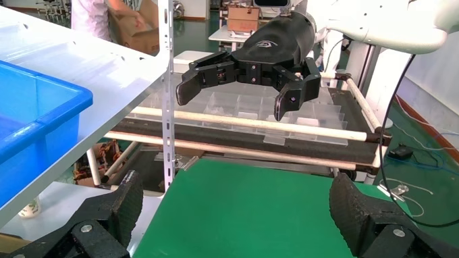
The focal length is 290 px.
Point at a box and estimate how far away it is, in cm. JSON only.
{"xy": [244, 15], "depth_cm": 315.8}
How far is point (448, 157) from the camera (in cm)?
242.1
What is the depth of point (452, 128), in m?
2.435
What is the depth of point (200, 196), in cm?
68.5
